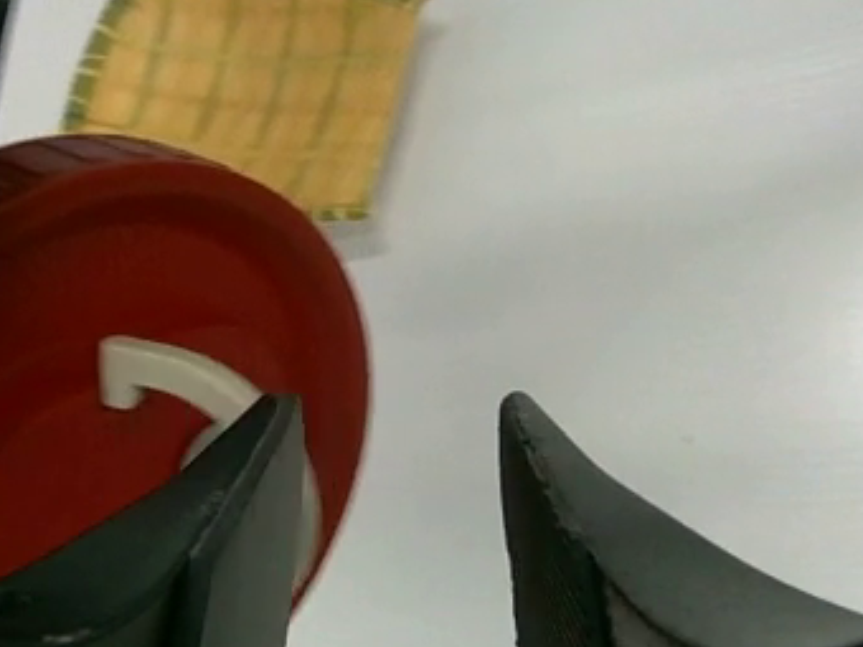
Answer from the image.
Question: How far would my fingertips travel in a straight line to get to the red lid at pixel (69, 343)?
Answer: About 5.2 centimeters straight-line.

